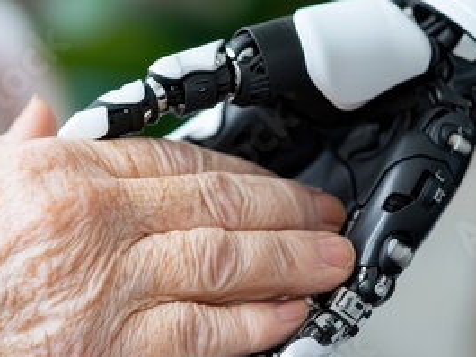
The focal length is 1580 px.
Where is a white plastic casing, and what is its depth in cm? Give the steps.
Location: (360, 49)
Opposite edges: (300, 42), (430, 54)
Apparent size = sqrt((430 - 300)^2 + (54 - 42)^2) = 131 px
Real size: about 4.0 cm
Distance from the camera = focal length * real size / apparent size = 1580 * 4.0 / 131 = 48.2 cm
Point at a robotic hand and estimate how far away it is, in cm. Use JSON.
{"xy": [327, 142], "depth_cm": 52.1}
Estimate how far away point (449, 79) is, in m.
0.505
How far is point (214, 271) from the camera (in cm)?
47.0
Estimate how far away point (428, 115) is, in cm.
49.6
